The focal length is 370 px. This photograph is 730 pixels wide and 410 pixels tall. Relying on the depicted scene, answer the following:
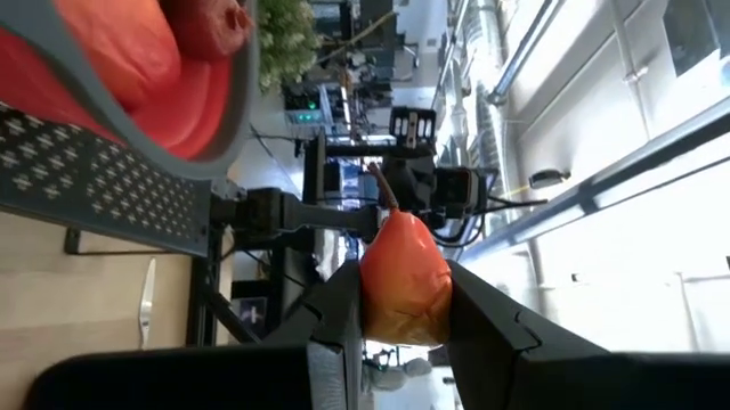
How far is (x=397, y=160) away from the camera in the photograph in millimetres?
409

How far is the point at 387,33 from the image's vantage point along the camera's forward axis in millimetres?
4856

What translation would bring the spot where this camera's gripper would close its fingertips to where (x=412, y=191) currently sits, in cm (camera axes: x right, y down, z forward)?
(3.9, -3.8, 30.0)

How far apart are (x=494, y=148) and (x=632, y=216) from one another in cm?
191.0

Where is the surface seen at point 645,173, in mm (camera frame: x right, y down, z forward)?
(1146, -145, 1512)

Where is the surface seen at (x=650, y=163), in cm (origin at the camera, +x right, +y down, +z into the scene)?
(113.8, -18.3, 147.0)

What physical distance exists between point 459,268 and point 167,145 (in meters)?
0.178

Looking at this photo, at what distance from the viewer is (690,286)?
214.2 cm

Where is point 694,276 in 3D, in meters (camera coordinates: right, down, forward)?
(1.899, 0.393, 2.127)

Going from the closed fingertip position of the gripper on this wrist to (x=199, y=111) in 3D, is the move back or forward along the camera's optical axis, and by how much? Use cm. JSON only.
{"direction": "forward", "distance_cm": 12.8}

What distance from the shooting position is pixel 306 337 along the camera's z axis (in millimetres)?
62

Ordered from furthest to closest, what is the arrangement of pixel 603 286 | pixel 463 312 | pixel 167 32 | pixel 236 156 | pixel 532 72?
pixel 532 72
pixel 603 286
pixel 236 156
pixel 167 32
pixel 463 312

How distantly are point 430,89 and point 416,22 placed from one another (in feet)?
3.339

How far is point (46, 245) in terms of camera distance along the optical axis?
347mm

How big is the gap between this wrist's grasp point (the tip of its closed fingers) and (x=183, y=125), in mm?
181

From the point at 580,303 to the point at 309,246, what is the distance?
120.65 inches

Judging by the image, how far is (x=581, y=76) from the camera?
3100 mm

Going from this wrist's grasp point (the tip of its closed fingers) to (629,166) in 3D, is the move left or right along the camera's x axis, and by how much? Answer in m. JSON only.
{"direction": "right", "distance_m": 1.133}

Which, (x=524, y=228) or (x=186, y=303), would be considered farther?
(x=524, y=228)

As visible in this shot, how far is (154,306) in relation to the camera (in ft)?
1.726

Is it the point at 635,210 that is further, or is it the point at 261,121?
the point at 261,121

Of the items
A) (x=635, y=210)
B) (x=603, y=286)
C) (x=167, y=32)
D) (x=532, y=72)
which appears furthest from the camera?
(x=532, y=72)

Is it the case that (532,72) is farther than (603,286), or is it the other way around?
(532,72)

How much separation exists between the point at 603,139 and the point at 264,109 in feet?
11.436

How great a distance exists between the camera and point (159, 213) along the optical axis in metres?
0.294

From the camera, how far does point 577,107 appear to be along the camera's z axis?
314.7cm

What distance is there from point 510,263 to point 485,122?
1.729 m
